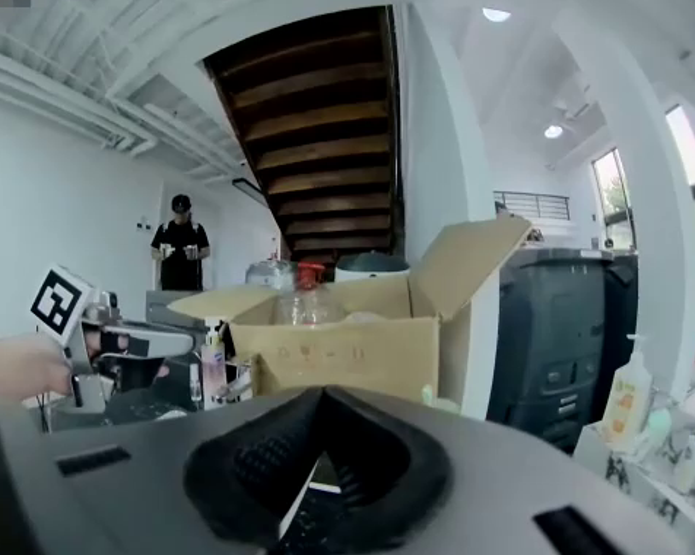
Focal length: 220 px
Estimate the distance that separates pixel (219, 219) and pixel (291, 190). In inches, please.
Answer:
68.1 in
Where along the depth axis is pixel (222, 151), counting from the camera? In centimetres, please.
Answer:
203.1 cm
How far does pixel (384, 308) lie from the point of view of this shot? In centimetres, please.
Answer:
98.3 cm
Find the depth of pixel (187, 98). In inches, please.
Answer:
53.9 in
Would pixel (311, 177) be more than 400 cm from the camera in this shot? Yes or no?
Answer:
no
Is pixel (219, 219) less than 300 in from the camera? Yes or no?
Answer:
yes
